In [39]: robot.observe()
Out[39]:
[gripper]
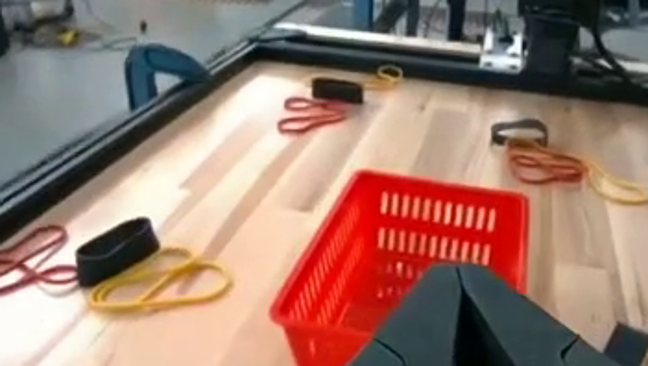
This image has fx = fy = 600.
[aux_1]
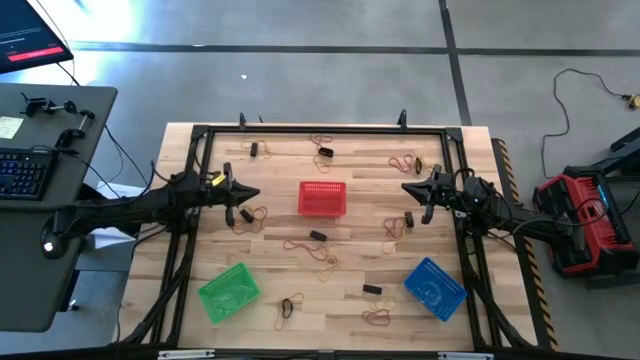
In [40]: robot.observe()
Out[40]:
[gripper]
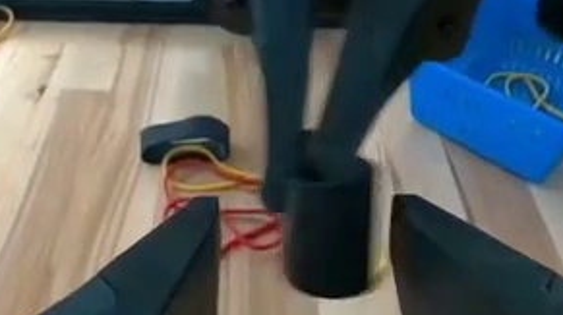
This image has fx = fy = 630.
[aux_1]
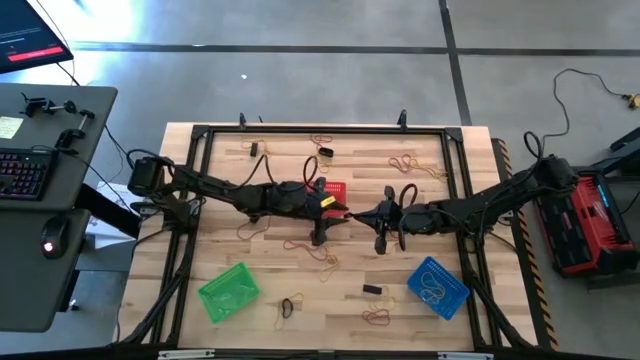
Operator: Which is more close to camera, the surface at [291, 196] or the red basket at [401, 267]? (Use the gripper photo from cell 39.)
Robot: The red basket at [401, 267].
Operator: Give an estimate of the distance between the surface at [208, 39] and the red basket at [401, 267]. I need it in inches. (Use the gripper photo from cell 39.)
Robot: 143.8 inches.
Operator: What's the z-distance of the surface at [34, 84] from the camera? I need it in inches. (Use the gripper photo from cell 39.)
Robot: 124.6 inches.
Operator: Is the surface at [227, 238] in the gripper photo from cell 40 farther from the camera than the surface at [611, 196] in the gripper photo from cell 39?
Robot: No.
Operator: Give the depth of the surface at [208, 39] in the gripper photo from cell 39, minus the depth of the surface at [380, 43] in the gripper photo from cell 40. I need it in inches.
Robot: 145.5 inches.
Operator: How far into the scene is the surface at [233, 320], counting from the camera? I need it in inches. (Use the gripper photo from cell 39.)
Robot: 14.0 inches.
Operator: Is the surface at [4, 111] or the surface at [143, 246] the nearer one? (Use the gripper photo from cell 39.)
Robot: The surface at [143, 246].
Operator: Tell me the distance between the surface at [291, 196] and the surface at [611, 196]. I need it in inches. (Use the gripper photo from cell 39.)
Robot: 10.4 inches.
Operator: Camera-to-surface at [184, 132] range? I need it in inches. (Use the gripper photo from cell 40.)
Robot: 14.9 inches.
